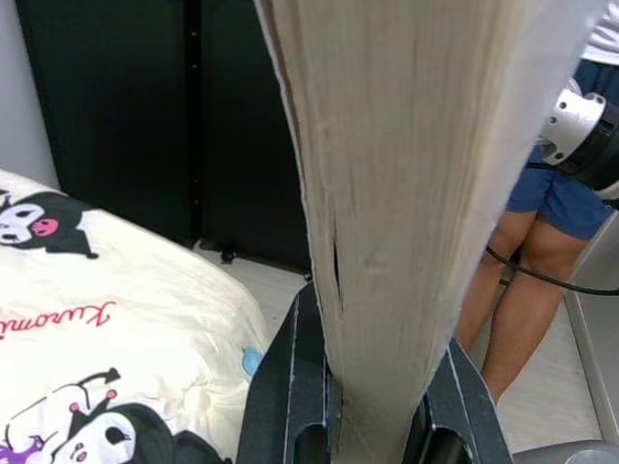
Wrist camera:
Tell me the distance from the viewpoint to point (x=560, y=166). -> Close to 34.7 cm.
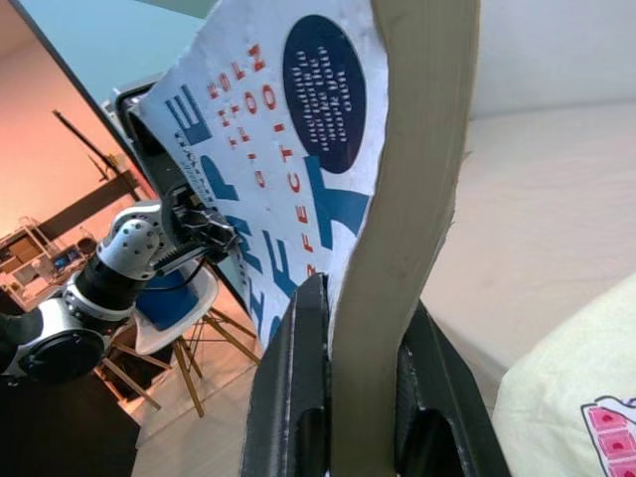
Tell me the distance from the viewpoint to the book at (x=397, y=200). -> Close to 6.4 cm.
